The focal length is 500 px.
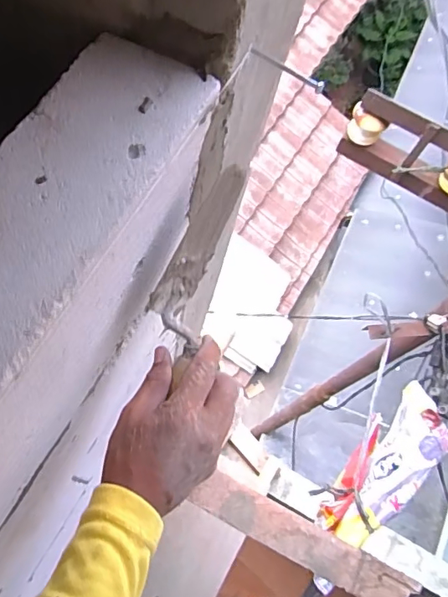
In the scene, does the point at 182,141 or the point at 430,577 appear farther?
the point at 430,577

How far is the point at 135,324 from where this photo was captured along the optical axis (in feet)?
1.656

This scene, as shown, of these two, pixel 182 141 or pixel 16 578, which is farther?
pixel 16 578

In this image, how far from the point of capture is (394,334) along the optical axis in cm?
171.8

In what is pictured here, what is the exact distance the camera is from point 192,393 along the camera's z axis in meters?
0.385

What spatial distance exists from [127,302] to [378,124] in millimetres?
1266

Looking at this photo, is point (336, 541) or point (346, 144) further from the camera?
point (346, 144)

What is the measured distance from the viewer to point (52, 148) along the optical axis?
0.322 meters

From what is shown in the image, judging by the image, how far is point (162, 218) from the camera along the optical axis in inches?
15.63

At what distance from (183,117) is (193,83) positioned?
0.032 m

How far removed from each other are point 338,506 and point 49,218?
4.752 ft

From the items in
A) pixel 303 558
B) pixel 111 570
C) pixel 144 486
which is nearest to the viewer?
pixel 111 570

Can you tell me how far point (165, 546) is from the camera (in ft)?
7.061

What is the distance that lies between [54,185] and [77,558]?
25.4 cm

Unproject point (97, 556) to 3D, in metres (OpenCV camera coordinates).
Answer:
(-0.088, 0.179, 0.325)

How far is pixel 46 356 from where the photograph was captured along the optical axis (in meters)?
0.302

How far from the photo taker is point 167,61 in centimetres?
36.6

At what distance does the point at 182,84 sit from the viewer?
36.0 cm

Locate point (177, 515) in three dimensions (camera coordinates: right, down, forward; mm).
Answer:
(-223, 1016, 2250)

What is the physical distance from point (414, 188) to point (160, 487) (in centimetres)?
141.7

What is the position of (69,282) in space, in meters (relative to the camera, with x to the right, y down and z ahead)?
(-0.093, -0.009, 0.287)

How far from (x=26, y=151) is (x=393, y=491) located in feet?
4.770

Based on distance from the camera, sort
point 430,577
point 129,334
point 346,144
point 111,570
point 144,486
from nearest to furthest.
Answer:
point 111,570 < point 144,486 < point 129,334 < point 346,144 < point 430,577
